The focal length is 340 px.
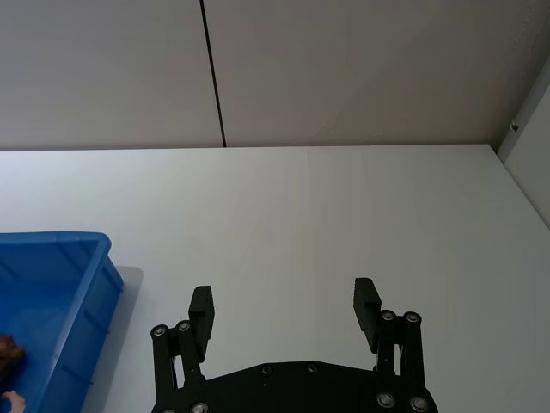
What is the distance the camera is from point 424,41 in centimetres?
42.9

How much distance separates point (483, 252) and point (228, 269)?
0.30 meters

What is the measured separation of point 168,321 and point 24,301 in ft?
0.54

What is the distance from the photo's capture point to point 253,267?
15.32 inches

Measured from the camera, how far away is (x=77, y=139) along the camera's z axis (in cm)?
55.7

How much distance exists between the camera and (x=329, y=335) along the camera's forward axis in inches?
13.09

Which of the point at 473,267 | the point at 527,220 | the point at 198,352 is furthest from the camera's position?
the point at 527,220

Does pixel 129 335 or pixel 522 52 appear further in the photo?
pixel 522 52

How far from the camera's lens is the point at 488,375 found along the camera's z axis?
0.30 meters

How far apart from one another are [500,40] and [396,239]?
0.938 ft

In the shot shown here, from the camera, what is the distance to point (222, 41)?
0.44 meters

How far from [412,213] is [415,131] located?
0.16 meters

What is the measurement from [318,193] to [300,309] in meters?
0.17

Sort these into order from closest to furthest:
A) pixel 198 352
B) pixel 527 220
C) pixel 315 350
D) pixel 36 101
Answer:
pixel 198 352 < pixel 315 350 < pixel 527 220 < pixel 36 101

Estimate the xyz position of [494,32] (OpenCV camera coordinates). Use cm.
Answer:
(27.5, -21.8, 41.8)

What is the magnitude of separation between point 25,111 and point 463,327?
0.66 m

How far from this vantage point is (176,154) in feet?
1.76

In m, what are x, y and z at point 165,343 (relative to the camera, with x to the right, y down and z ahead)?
(-0.045, 0.057, 0.140)

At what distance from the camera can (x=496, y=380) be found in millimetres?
298

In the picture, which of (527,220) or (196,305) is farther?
(527,220)

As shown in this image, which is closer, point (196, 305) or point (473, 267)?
point (196, 305)

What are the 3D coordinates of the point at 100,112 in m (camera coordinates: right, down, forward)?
(-0.267, -0.146, 0.520)

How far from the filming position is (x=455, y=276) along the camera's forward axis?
1.222 ft
